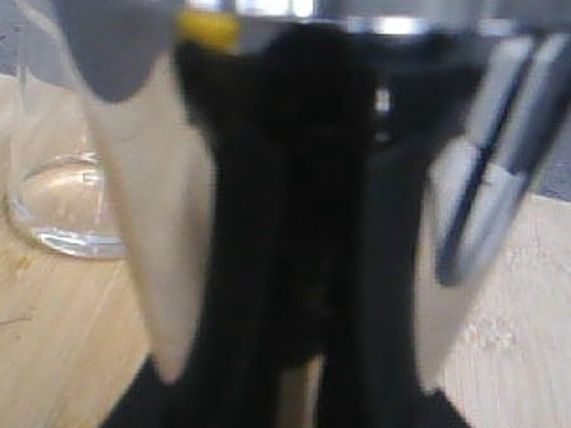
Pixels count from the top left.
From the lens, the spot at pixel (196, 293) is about 7.2 cm away.
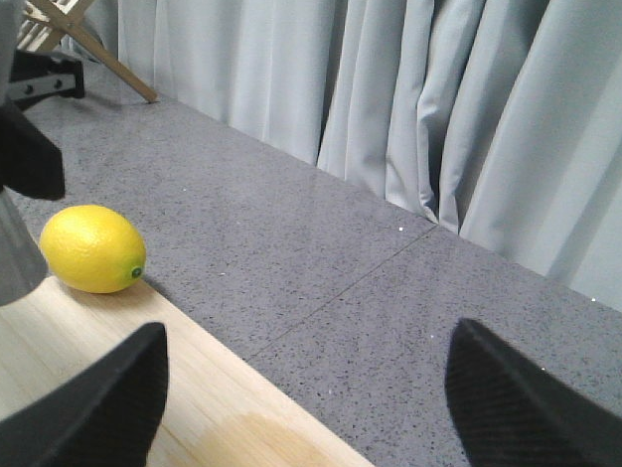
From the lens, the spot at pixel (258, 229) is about 54.4 cm away.
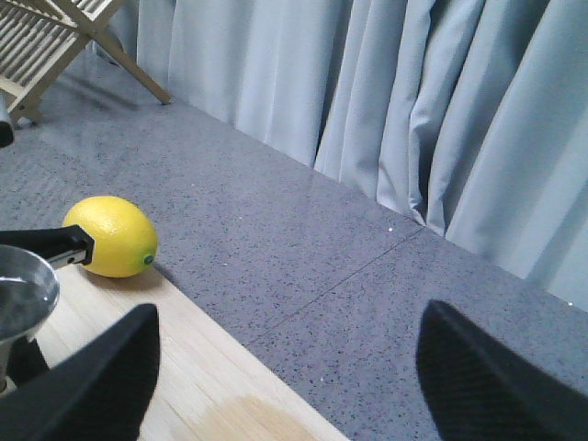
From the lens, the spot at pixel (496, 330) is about 45.1 cm away.
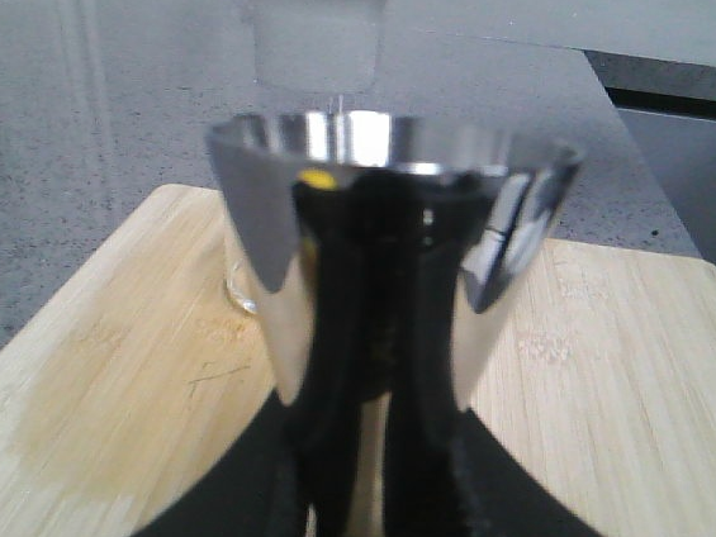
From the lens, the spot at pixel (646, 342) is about 24.8 cm away.
